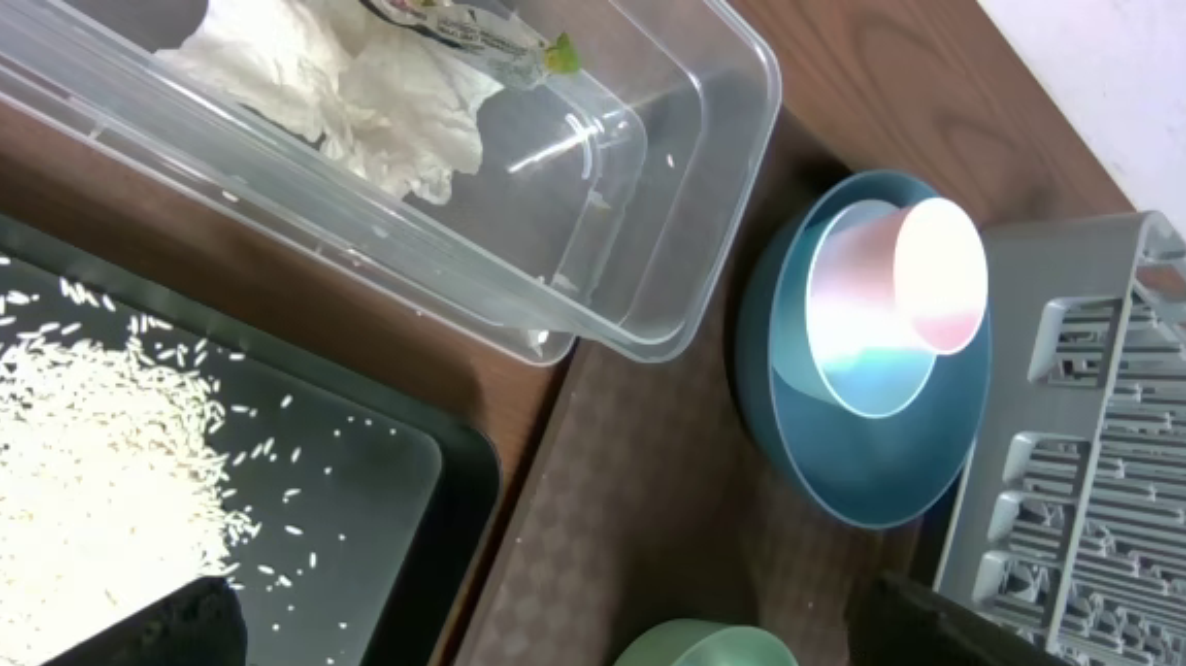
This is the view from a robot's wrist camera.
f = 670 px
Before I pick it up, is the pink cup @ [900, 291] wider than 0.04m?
Yes.
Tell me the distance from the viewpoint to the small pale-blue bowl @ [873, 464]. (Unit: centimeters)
41.3cm.
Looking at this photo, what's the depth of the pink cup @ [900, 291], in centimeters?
31.1cm.
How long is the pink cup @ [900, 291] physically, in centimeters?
9.0cm.
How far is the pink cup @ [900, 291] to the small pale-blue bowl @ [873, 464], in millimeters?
145mm.
